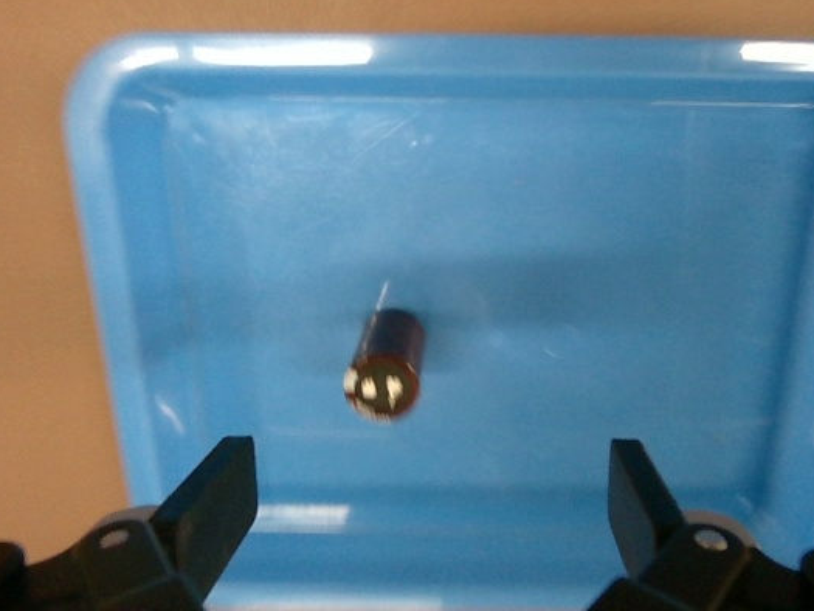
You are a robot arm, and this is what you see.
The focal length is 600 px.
From the lens, the blue tray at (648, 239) is about 264 mm away.
The side-to-side move that centers the gripper on the blue tray is 89 mm to the right.
For the arm to point straight at the blue tray, its up/down shift in the gripper's own frame is 56 mm up.
